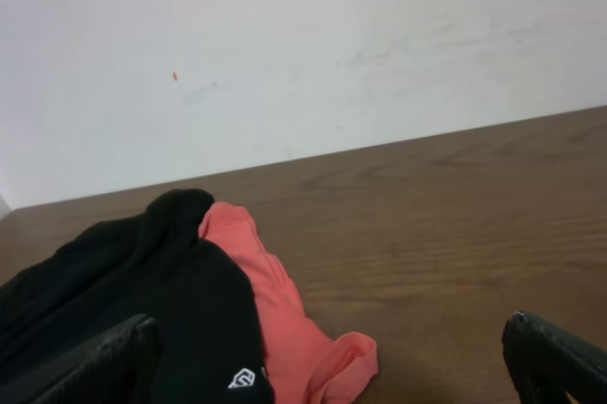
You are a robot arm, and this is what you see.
[request] The coral-red T-shirt at x=270, y=303 is fixed in place; which horizontal direction should the black T-shirt at x=139, y=293 be shifted to reach it?
[reply] Right.
[request] Can you tell me whether moving the gripper 20 in forward would leave its fingertips short of the coral-red T-shirt at x=270, y=303?
[reply] No.
